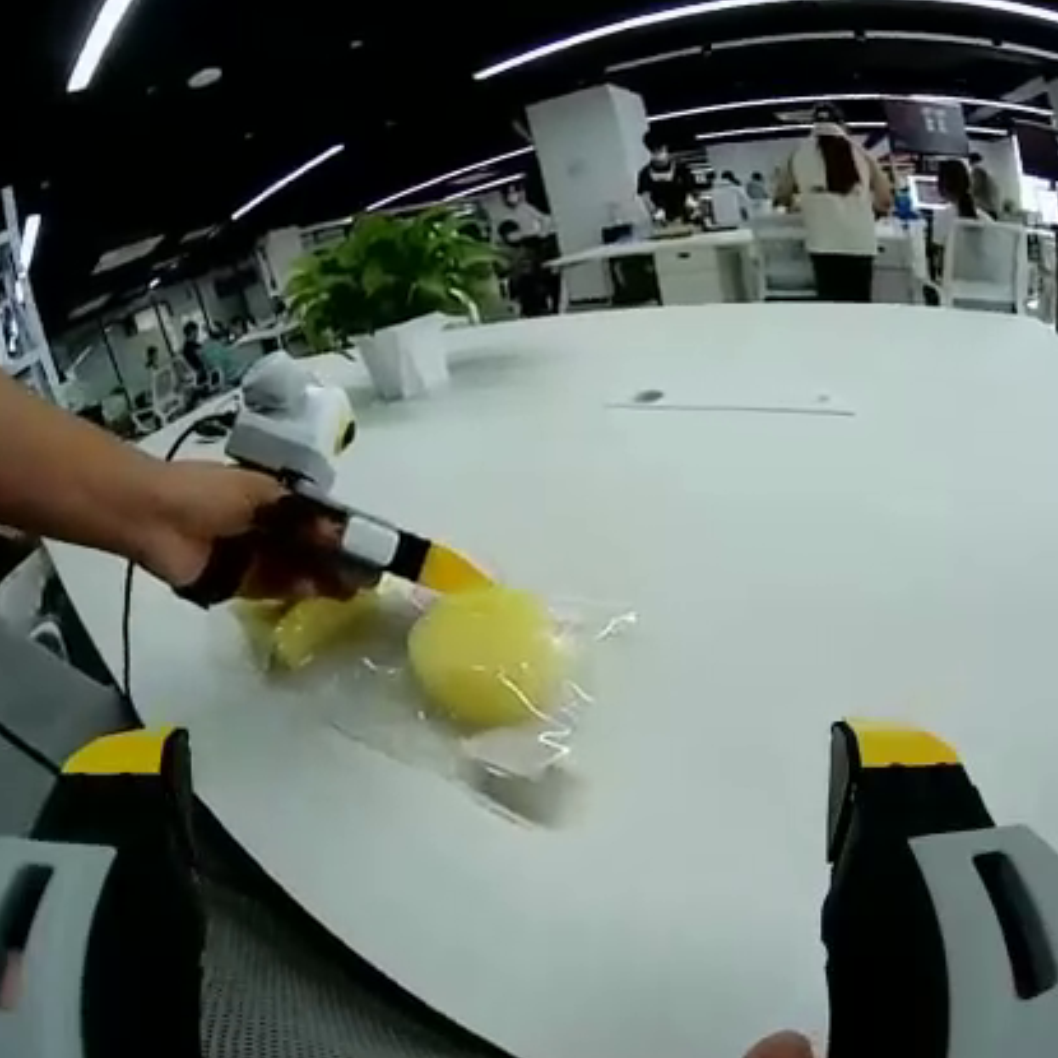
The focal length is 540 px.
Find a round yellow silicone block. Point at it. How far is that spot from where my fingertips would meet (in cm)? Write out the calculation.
Where the fingertips would meet: at (555, 716), depth ≈ 12.8 cm
Round yellow silicone block: at (488, 659), depth ≈ 25.4 cm
Ahead = object depth - fingertip depth = 25.4 - 12.8 = 12.6 cm
Right of the fingertips ≈ -2.2 cm
Down from the fingertips ≈ 2.3 cm
Total distance = √(ahead² + right² + down²) = √(12.6² + (-2.2)² + 2.3²) = 13.0 cm
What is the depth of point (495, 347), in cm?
109.3
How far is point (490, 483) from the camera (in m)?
0.52
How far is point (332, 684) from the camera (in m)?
0.32
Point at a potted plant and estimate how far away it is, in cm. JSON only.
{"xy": [386, 276], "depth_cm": 71.4}
